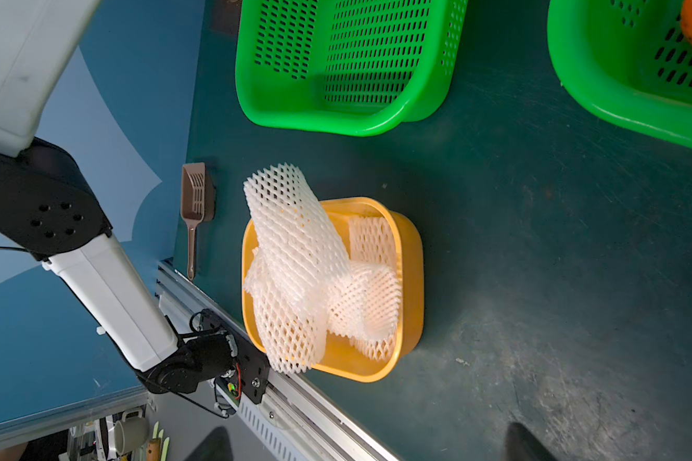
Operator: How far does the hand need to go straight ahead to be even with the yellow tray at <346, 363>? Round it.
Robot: 0.21m forward.
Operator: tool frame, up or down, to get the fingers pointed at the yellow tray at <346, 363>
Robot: It's down.
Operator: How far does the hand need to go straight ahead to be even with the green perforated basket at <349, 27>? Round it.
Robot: 0.43m forward.
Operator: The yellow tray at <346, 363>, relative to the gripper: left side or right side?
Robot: Left, no doubt.
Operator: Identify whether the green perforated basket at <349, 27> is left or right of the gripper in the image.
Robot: Left, no doubt.
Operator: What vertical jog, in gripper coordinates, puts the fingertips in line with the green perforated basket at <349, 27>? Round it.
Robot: Go 0.12m up.
